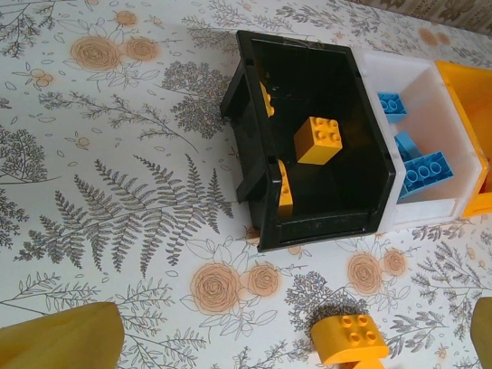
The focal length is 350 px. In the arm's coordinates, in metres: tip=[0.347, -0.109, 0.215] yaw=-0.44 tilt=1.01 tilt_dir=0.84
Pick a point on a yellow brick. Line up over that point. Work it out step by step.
Yellow brick: at (317, 138)
Where the gripper would land: (182, 353)
Error right in the picture ≈ 0.093 m
Error up in the picture ≈ 0.184 m
Picture right, in the arm's axes = (cos(yaw), sin(yaw)) = (cos(-0.44), sin(-0.44)) = (0.905, -0.426)
Picture up, in the arm's axes = (-sin(yaw), cos(yaw)) = (0.426, 0.905)
Move = error right × picture right + error up × picture up = 0.093 × (0.905, -0.426) + 0.184 × (0.426, 0.905) = (0.163, 0.127) m
Goal = tip + move = (0.347, -0.109) + (0.163, 0.127) = (0.510, 0.018) m
Distance to move = √(0.163² + 0.127²) = 0.207 m
Lined up already (within 0.02 m)? 0.207 ≥ 0.02, so no
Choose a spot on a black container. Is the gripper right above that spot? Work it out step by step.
Black container: at (309, 78)
Where the gripper would land: (182, 353)
Error right in the picture ≈ 0.087 m
Error up in the picture ≈ 0.257 m
Picture right, in the arm's axes = (cos(yaw), sin(yaw)) = (cos(-0.44), sin(-0.44)) = (0.905, -0.426)
Picture up, in the arm's axes = (-sin(yaw), cos(yaw)) = (0.426, 0.905)
Move = error right × picture right + error up × picture up = 0.087 × (0.905, -0.426) + 0.257 × (0.426, 0.905) = (0.188, 0.196) m
Goal = tip + move = (0.347, -0.109) + (0.188, 0.196) = (0.535, 0.087) m
Distance to move = √(0.188² + 0.196²) = 0.272 m
Lined up (within 0.02 m)? 0.272 ≥ 0.02, so no
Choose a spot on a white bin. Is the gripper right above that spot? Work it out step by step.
White bin: at (432, 123)
Where the gripper would land: (182, 353)
Error right in the picture ≈ 0.238 m
Error up in the picture ≈ 0.240 m
Picture right, in the arm's axes = (cos(yaw), sin(yaw)) = (cos(-0.44), sin(-0.44)) = (0.905, -0.426)
Picture up, in the arm's axes = (-sin(yaw), cos(yaw)) = (0.426, 0.905)
Move = error right × picture right + error up × picture up = 0.238 × (0.905, -0.426) + 0.240 × (0.426, 0.905) = (0.318, 0.116) m
Goal = tip + move = (0.347, -0.109) + (0.318, 0.116) = (0.665, 0.007) m
Distance to move = √(0.318² + 0.116²) = 0.338 m
Lined up (within 0.02 m)? 0.338 ≥ 0.02, so no
